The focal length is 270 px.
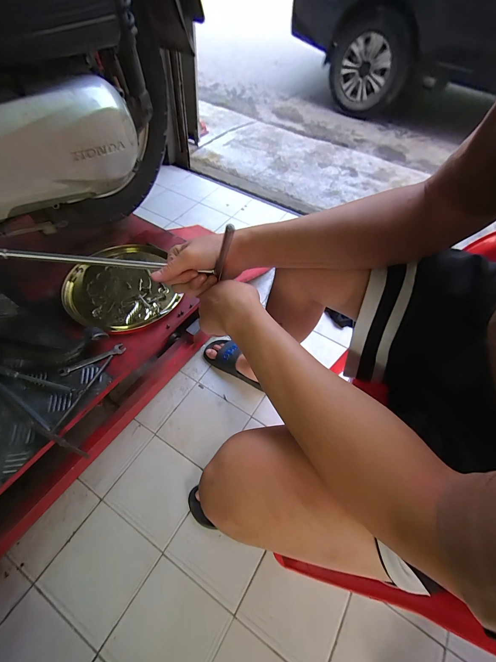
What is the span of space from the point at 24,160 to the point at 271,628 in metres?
0.935

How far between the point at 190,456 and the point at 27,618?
46.0cm

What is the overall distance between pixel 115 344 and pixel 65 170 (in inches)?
11.05

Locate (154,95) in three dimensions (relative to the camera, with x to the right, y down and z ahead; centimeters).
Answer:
(-22.0, -52.2, 67.3)

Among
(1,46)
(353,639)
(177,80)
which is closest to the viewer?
(1,46)

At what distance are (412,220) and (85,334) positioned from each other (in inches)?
20.83

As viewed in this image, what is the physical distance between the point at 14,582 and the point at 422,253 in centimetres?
99.1

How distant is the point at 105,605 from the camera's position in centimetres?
50.0

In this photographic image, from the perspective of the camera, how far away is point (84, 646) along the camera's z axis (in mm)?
463

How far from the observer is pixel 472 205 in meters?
0.326

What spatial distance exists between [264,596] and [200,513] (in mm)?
222

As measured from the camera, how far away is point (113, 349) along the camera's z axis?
0.511 meters

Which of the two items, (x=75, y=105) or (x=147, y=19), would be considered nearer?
(x=75, y=105)

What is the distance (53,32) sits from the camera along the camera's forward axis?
33.5 cm

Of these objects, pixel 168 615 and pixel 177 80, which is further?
pixel 177 80

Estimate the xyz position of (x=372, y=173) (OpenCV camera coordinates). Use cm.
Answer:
(74.7, -94.2, 188.9)

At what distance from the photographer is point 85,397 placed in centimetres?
44.4

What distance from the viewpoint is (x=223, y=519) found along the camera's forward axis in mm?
222

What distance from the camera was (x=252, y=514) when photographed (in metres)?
0.214

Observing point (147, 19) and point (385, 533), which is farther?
point (147, 19)

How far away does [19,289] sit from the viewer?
0.603 metres

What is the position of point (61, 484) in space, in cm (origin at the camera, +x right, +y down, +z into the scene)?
(-45.8, 37.9, 59.2)

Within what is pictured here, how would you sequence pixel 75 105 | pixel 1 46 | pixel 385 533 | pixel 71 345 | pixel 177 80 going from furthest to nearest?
pixel 177 80, pixel 71 345, pixel 75 105, pixel 1 46, pixel 385 533
